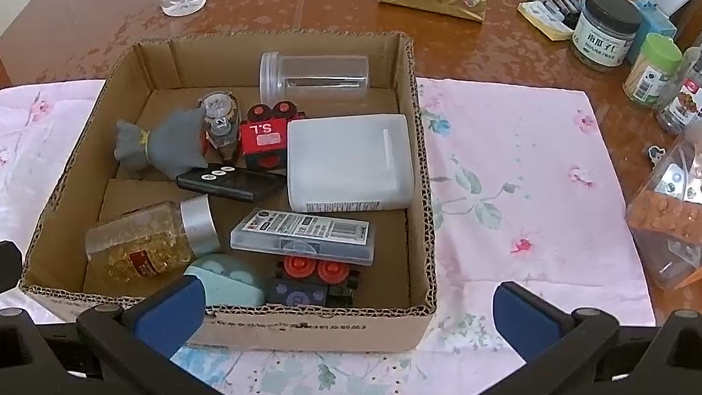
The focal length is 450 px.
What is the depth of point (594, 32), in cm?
43.1
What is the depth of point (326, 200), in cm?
29.4
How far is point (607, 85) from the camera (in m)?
0.447
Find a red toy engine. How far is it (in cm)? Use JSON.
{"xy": [263, 131], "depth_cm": 33.4}
